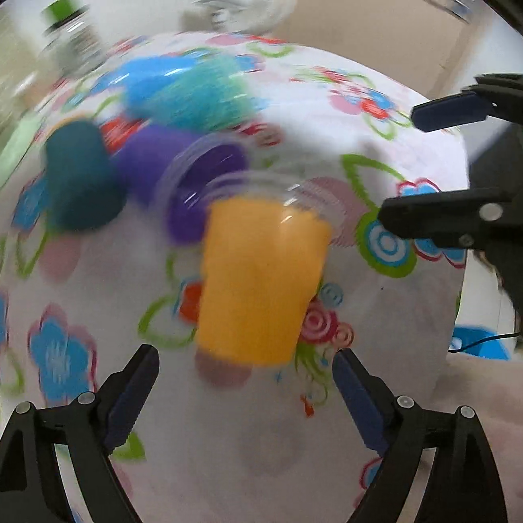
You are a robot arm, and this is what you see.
Ignore everything else; how wide is the yellow cup at pixel (266, 240) (cm)? Tell me briefly.
Answer: Just about 5.5 cm.
Quick one: depth of the yellow cup at pixel (266, 240) (cm)? Tell me briefly.
Answer: Estimated at 10.0 cm.
